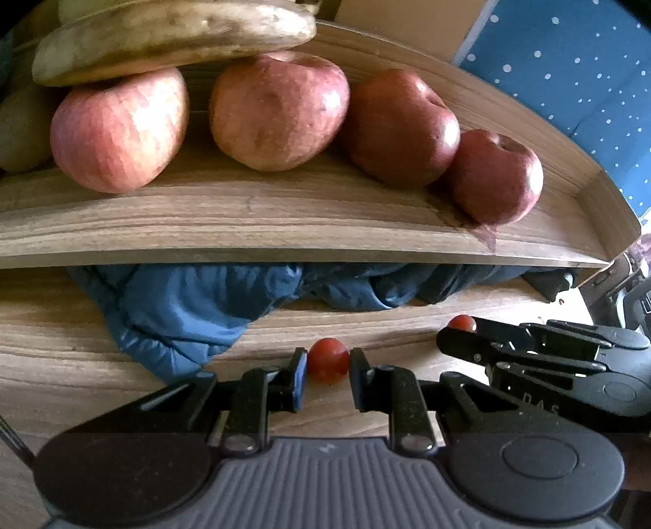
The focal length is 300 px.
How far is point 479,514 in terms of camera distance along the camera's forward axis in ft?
0.120

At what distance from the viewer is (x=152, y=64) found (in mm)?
67

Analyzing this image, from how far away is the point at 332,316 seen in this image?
19.1cm

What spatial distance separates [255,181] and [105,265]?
87 millimetres

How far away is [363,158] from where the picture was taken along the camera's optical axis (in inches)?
5.87

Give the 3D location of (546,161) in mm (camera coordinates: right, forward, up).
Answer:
(230, 238, 127)

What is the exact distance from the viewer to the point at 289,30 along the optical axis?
0.081m

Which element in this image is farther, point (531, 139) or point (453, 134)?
point (531, 139)

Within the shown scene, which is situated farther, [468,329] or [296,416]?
[468,329]

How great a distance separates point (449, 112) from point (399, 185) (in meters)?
0.052

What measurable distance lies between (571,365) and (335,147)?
173 mm

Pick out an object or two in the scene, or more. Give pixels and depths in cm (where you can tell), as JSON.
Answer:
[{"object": "table", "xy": [61, 346]}, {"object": "small red tomato", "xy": [328, 360], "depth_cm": 14.3}, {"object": "blue cloth", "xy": [183, 309], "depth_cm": 13.3}]

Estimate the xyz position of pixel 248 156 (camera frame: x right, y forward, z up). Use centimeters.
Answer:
(-3.6, 12.2, 5.5)

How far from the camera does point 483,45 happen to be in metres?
0.146

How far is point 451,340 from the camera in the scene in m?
0.175

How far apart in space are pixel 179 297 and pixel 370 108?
13.0 centimetres

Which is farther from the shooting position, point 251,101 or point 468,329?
point 468,329

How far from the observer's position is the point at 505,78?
6.59 inches
